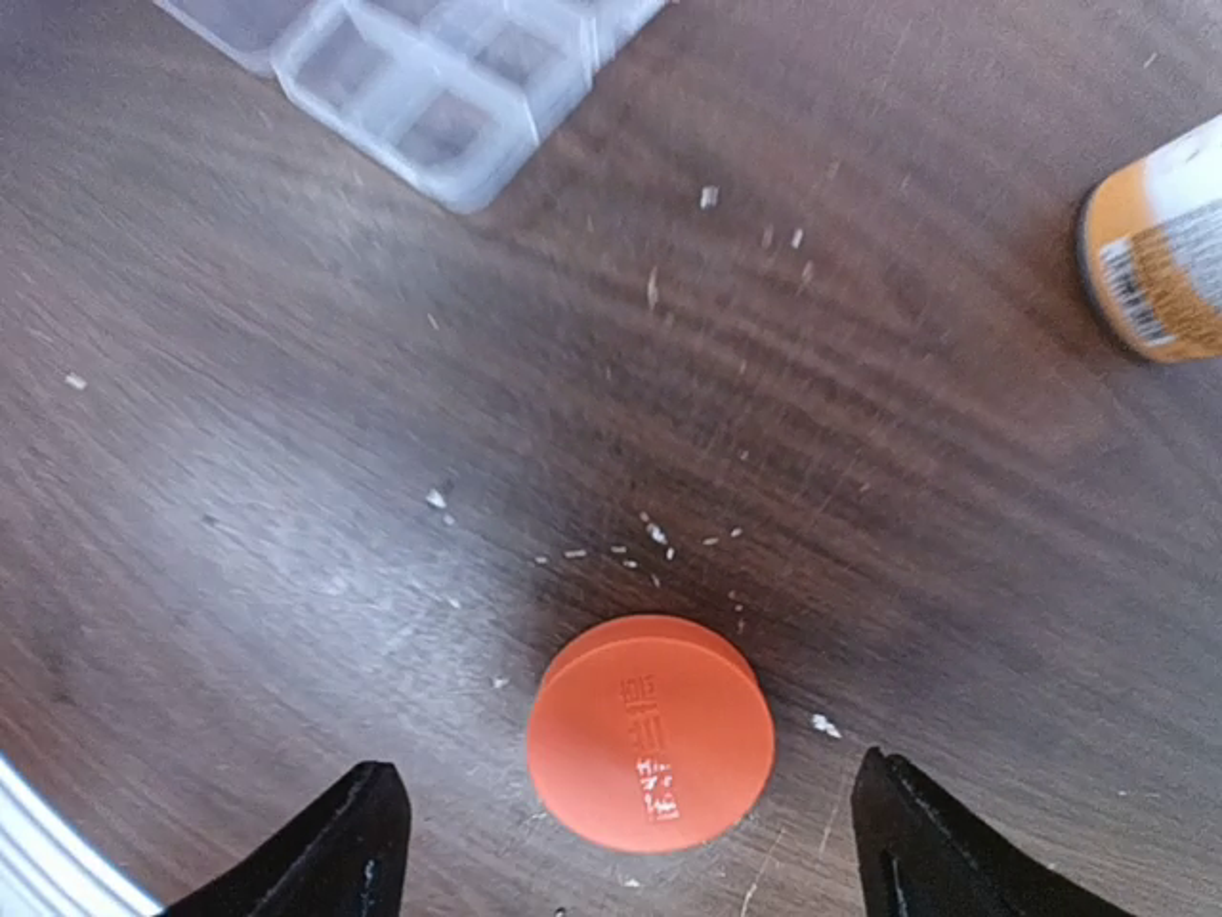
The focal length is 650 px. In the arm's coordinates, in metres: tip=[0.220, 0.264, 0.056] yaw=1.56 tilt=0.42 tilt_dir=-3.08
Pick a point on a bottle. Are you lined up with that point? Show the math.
Bottle: at (1152, 220)
Going straight down, the gripper lands at: (635, 728)
Gap right in the picture ≈ 0.116 m
Gap up in the picture ≈ 0.103 m
Picture right, in the arm's axes = (cos(yaw), sin(yaw)) = (cos(1.56), sin(1.56)) = (0.011, 1.000)
Picture up, in the arm's axes = (-sin(yaw), cos(yaw)) = (-1.000, 0.011)
Move = gap right * picture right + gap up * picture up = 0.116 * (0.011, 1.000) + 0.103 * (-1.000, 0.011) = (-0.102, 0.117) m
Goal = tip + move = (0.220, 0.264) + (-0.102, 0.117) = (0.118, 0.381) m
Length of the move = sqrt((-0.102)^2 + 0.117^2) = 0.155 m
Lined up (within 0.02 m)? 0.155 >= 0.02, so no
